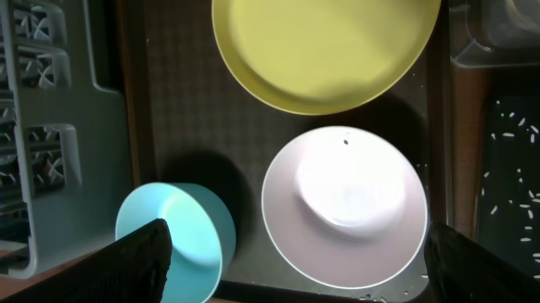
I need to move sideways to line up with the yellow plate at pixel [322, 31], and the move is 2.3 cm right.
I need to move sideways to line up with the white bowl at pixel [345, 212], and the move is 4.3 cm right.
To bring the jaws onto the yellow plate vertically in the wrist view, the gripper should travel 4.6 cm up.
Seen from the camera, the yellow plate lies at a depth of 25.5 cm.
The along-axis distance from the fingertips to the white bowl works out to 13.8 cm.
